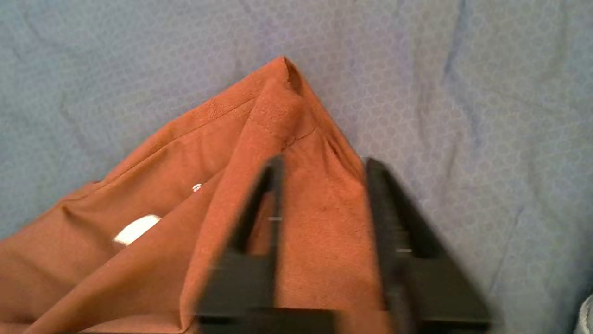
[INFO] nearer to lens (the spot at (x=54, y=83) / the shorts @ (x=282, y=93)): The shorts @ (x=282, y=93)
[INFO] the shorts @ (x=282, y=93) to the spot at (x=503, y=115) straight line: 6 inches
[INFO] the spot at (x=17, y=154) observed depth: 9 inches
[INFO] lens-to-spot at (x=13, y=177) distance: 9 inches
[INFO] farther object (the spot at (x=134, y=27) | the spot at (x=102, y=251)): The spot at (x=134, y=27)
[INFO] the spot at (x=503, y=115) z-depth: 7 inches
[INFO] camera-to-spot at (x=541, y=206) distance: 7 inches
